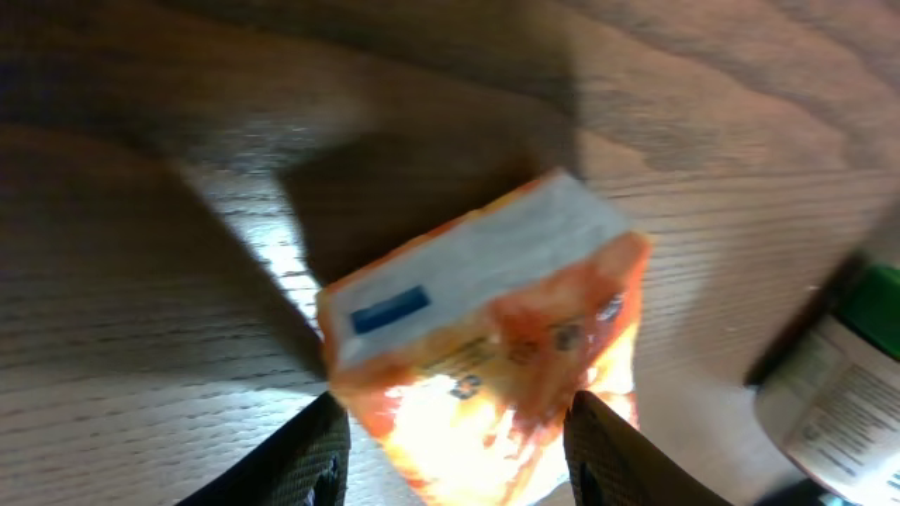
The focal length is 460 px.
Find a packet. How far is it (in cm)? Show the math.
Position in the image: (480, 325)
Edge pixels: (365, 429), (640, 279)
Span in the image = sqrt((640 - 365)**2 + (429 - 279)**2) = 313 px
Actual span ~ 5.4 cm
Depth = focal length * actual span / span in the image = 460 * 5.4 / 313 = 7.9 cm
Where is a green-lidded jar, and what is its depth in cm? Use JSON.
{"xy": [830, 394], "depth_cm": 18.2}
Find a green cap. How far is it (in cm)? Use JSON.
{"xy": [866, 311], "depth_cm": 17.9}
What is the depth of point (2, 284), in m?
0.06
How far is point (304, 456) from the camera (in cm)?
7.0
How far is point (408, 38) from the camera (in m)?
0.07
